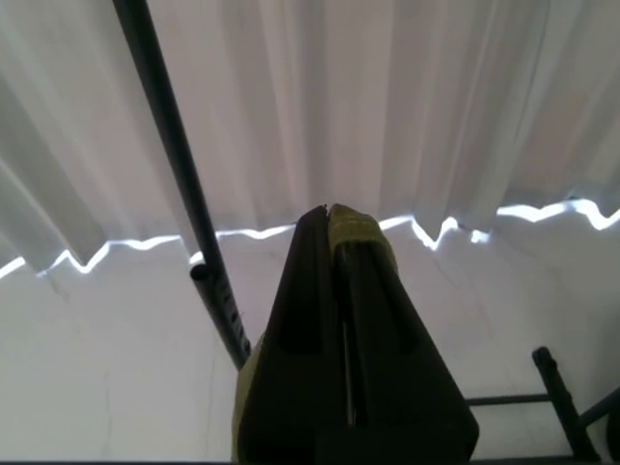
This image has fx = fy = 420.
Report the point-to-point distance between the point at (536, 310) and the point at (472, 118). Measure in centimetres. 59.3 centimetres.
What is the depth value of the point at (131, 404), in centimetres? 111.6 centimetres.
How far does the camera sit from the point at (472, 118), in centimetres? 112.4 centimetres.
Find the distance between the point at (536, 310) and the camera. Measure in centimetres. 124.6 centimetres.
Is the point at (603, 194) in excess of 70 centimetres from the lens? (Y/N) Y.
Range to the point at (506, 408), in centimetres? 106.9 centimetres.
